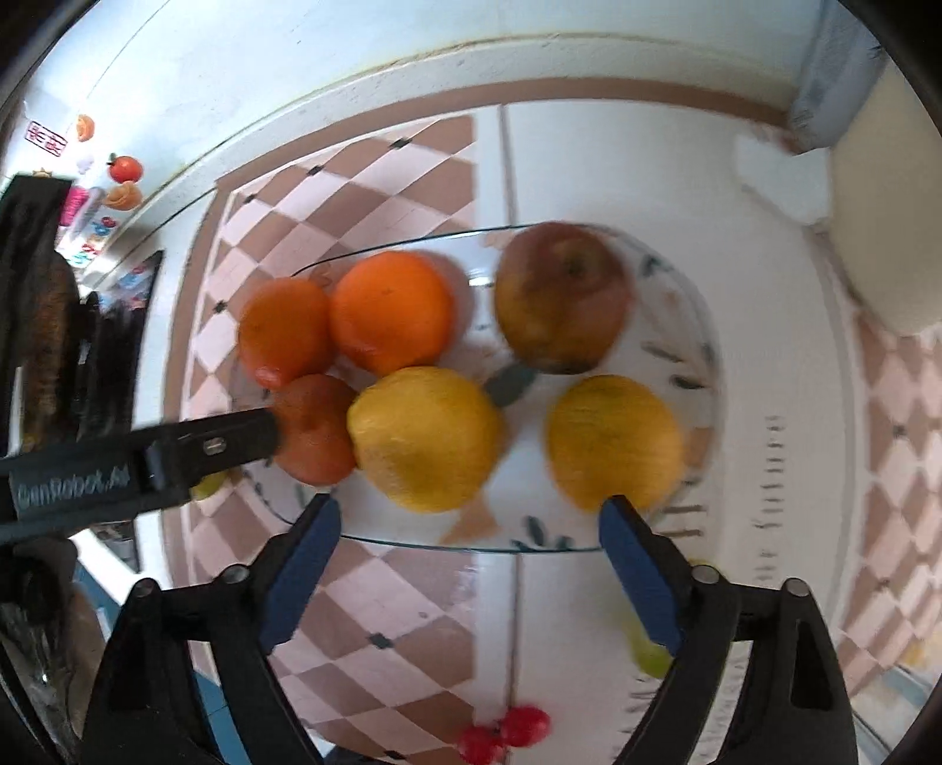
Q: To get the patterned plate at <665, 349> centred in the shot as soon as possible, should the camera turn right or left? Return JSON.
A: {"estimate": "right"}
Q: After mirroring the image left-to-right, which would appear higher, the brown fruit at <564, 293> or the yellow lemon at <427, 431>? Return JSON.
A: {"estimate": "the brown fruit"}
